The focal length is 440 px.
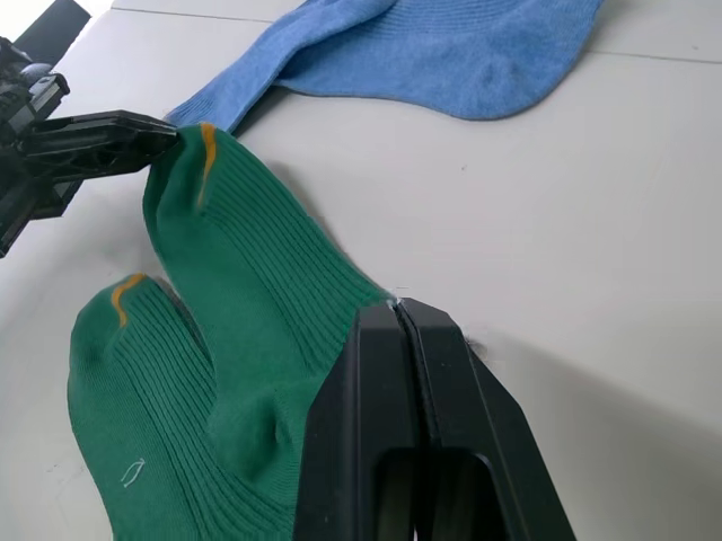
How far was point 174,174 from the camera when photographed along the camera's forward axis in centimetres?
22.9

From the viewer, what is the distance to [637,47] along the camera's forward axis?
0.577 ft

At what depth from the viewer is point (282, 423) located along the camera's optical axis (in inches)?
5.95

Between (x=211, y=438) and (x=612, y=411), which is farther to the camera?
(x=211, y=438)

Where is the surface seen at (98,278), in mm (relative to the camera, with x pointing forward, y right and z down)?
(287, -170, 5)

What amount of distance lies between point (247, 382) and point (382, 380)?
0.384ft

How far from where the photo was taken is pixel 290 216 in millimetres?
201

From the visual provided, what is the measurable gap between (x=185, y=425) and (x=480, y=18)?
233 mm

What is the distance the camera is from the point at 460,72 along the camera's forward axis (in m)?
0.209

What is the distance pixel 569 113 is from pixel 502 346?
0.100m

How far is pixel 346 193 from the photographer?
0.703 ft

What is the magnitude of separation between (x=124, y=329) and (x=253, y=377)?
102mm

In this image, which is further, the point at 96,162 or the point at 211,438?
the point at 96,162

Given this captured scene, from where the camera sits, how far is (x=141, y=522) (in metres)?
0.167

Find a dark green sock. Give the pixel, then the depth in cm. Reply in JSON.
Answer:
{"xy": [254, 298], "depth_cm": 18.8}

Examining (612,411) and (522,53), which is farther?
(522,53)

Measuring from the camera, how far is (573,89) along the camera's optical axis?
180 millimetres

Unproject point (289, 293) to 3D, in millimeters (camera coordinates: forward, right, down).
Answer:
(180, -28, 9)
